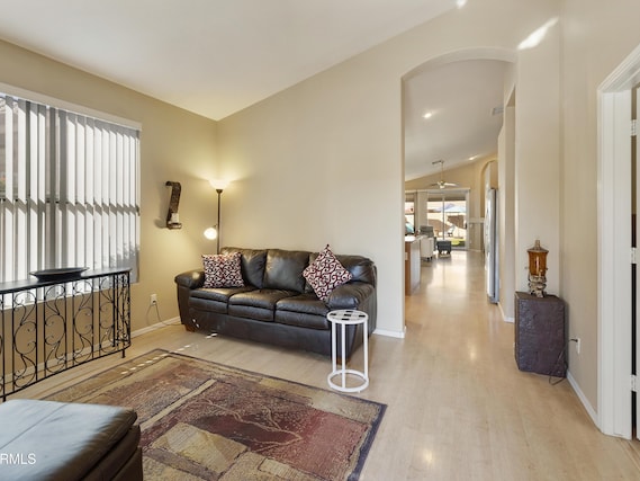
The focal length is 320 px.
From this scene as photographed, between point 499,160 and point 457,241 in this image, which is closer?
point 499,160

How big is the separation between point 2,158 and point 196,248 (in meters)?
2.17

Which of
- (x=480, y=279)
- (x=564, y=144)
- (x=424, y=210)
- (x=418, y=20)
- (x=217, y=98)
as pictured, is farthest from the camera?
(x=424, y=210)

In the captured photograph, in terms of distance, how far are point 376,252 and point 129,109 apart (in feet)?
10.4

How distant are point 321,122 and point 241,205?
1605mm

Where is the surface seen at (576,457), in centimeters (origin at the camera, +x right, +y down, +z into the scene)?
(137, 116, 173)

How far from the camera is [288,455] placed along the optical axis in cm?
174

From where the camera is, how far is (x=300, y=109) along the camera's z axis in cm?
409

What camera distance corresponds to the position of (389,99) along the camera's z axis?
3.53 meters

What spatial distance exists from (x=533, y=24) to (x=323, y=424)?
3.78 meters

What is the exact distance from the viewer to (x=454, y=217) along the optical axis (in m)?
12.6

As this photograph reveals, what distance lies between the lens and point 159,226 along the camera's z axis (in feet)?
12.7

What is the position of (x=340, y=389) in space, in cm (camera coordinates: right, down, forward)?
(15, 112, 241)

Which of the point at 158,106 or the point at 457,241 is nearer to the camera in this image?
the point at 158,106

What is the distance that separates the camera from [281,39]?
3.14 meters

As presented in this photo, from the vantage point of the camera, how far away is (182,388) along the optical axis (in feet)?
8.03

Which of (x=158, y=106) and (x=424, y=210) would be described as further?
(x=424, y=210)

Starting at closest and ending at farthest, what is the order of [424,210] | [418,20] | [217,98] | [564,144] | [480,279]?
[564,144], [418,20], [217,98], [480,279], [424,210]

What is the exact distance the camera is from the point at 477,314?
4375 millimetres

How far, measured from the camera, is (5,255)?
256 centimetres

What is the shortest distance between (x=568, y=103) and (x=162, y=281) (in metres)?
4.44

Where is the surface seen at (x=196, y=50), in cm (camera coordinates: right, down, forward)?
(-118, -181, 303)

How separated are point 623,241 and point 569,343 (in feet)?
3.64
